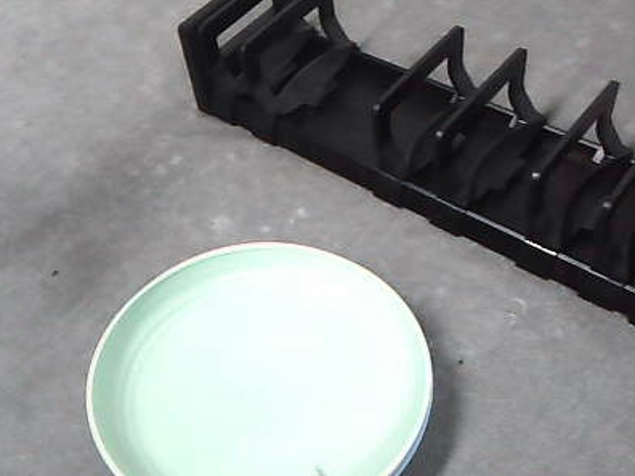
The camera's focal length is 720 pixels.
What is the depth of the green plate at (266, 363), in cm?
42.6
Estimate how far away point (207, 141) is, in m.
0.601
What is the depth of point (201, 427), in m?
0.442
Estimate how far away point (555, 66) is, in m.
0.599
